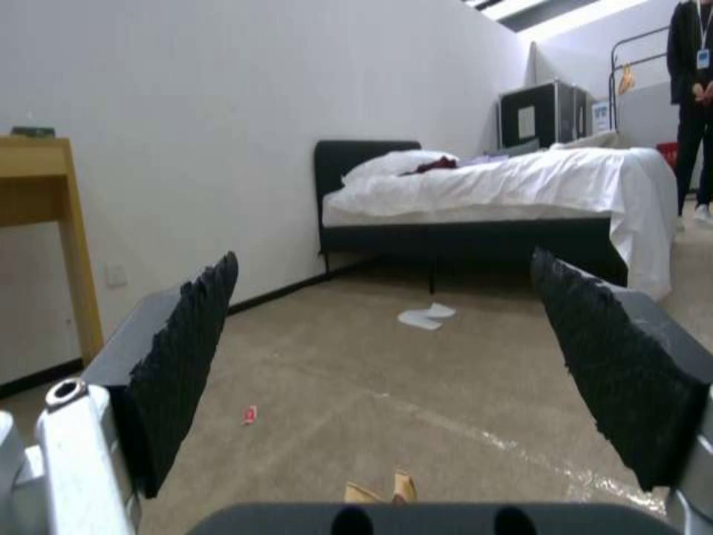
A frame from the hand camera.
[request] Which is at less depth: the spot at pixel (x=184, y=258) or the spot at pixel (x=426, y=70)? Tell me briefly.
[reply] Should be the spot at pixel (x=184, y=258).
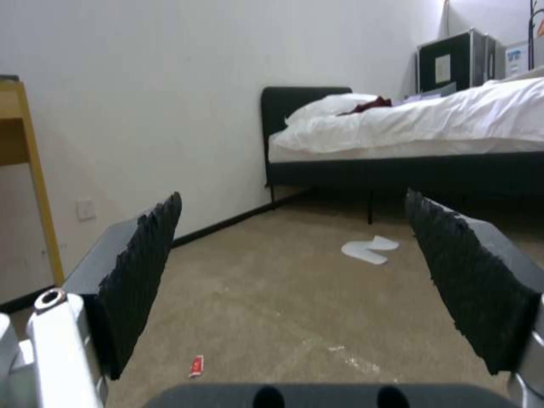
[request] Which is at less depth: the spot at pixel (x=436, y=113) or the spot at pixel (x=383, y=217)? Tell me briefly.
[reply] Should be the spot at pixel (x=436, y=113).
